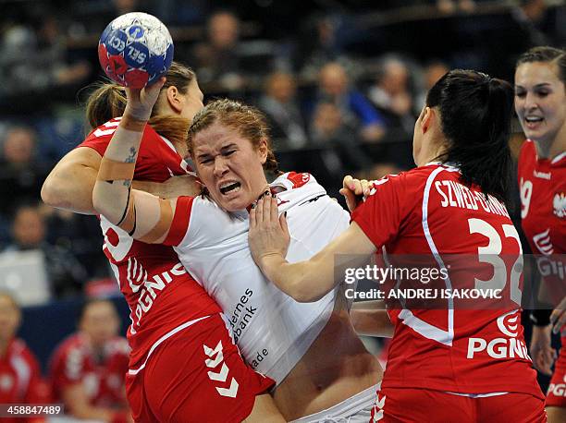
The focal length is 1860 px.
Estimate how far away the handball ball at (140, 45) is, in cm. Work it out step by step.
Edge pixels: (136, 11), (136, 88)
Real size ≈ 24.9 cm
Size in pixels = 88 − 11 = 77 px
Distance from the camera = focal length × real size ÷ size in pixels = 1860 × 24.9 ÷ 77 = 601.5 cm
